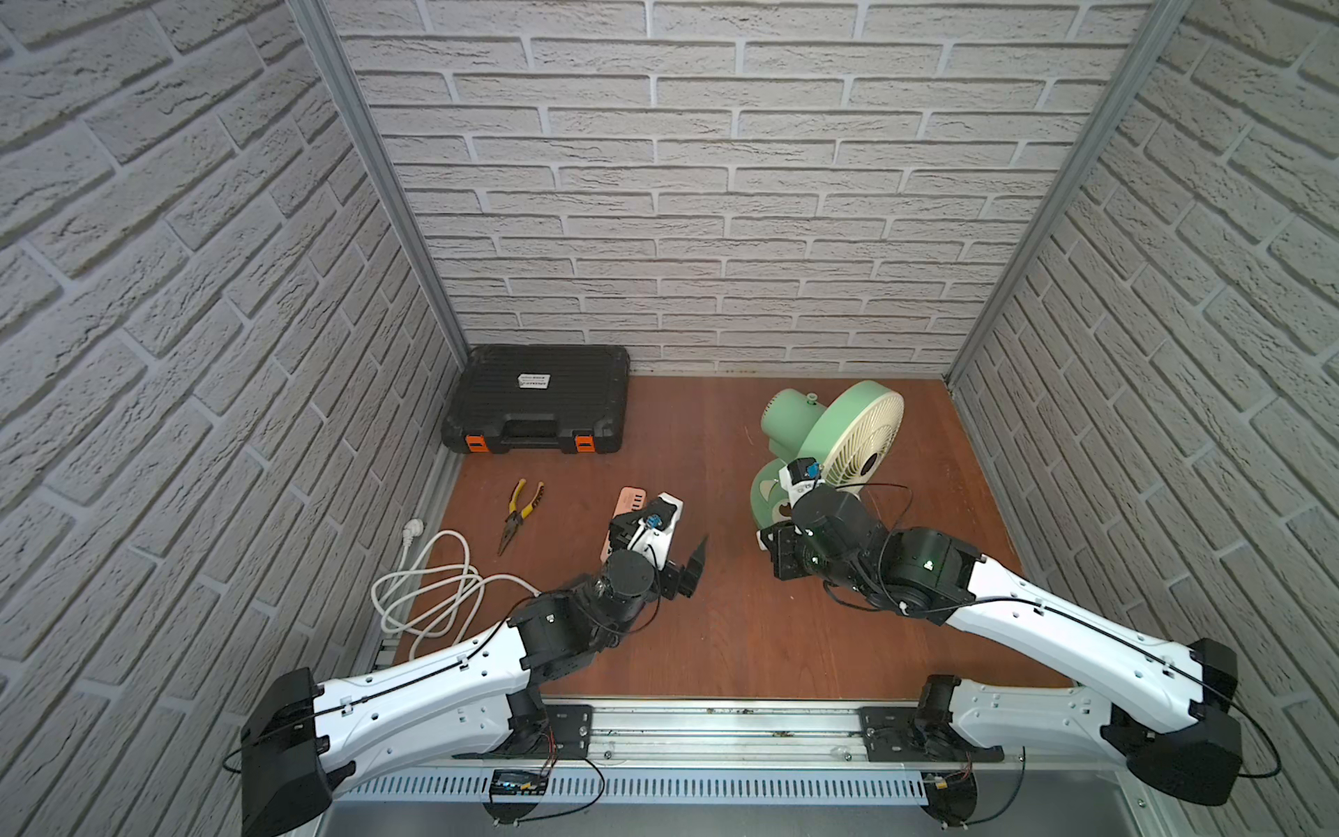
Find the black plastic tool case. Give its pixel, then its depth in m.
(538, 396), 1.095 m
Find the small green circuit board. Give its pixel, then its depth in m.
(503, 780), 0.732 m
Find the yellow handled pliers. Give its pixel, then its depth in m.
(515, 517), 0.975 m
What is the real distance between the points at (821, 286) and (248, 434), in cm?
99.2
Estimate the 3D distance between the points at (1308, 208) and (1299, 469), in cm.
28.0
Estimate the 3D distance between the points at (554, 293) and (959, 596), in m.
0.94
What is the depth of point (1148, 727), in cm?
42.5
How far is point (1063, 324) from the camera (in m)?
0.91
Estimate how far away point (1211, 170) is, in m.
0.65
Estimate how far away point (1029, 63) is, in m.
0.76
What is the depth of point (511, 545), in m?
0.95
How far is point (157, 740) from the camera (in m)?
0.53
